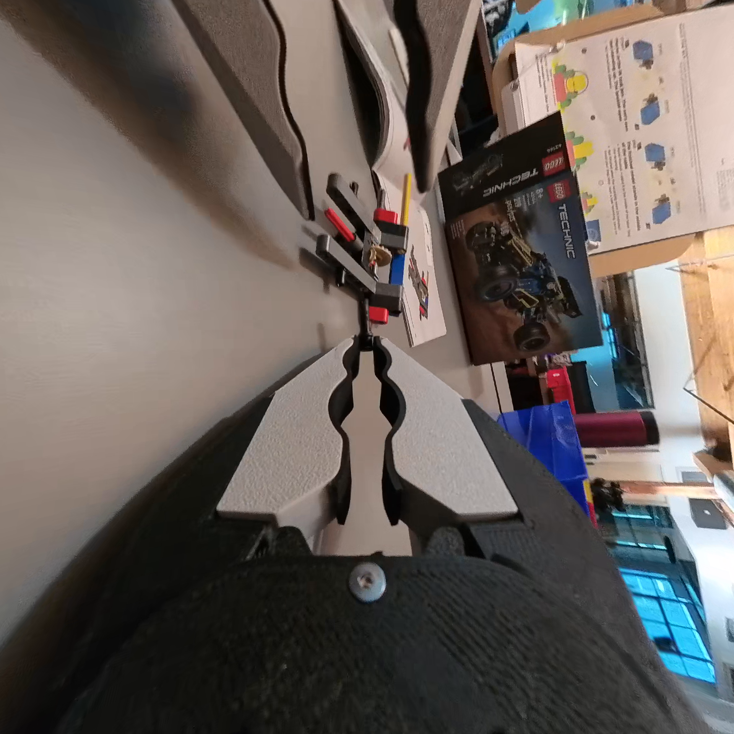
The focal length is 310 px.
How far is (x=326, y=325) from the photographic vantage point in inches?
6.08

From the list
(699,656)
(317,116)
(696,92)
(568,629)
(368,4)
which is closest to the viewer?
(568,629)

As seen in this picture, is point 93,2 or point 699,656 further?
point 699,656

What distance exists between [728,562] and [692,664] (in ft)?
5.624

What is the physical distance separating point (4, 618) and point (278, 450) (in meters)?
0.056

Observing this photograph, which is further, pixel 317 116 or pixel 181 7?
pixel 317 116

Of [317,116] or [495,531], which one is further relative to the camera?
[317,116]

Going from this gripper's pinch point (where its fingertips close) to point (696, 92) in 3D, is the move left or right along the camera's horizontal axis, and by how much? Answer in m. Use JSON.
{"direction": "right", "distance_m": 0.447}

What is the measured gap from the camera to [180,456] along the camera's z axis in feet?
0.286

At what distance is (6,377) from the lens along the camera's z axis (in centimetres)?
6.2

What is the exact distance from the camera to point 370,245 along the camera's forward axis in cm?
17.8

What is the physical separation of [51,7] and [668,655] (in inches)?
328.72

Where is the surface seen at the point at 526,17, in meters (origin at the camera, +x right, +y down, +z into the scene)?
(2.079, -4.554, 4.012)

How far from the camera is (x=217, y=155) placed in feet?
0.375

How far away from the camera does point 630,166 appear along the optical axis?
1.402 ft

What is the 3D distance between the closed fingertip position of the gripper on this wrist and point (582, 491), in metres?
0.287

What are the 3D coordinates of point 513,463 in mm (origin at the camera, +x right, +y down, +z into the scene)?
(35, 23, 74)

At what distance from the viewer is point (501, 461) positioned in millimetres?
75

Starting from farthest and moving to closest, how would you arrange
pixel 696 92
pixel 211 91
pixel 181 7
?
pixel 696 92, pixel 211 91, pixel 181 7

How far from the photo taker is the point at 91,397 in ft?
0.239

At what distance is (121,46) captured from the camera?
9.1 centimetres

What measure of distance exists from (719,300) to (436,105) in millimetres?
7272

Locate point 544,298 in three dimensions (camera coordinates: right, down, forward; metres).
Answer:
(0.206, -0.080, 0.357)

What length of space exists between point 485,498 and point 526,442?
14.26 inches

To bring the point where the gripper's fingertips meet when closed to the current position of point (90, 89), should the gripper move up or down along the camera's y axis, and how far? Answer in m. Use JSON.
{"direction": "up", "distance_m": 0.060}

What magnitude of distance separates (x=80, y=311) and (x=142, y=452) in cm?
3.7

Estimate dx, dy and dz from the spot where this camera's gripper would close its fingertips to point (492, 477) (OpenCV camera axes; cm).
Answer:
(2.9, 4.0, -8.2)
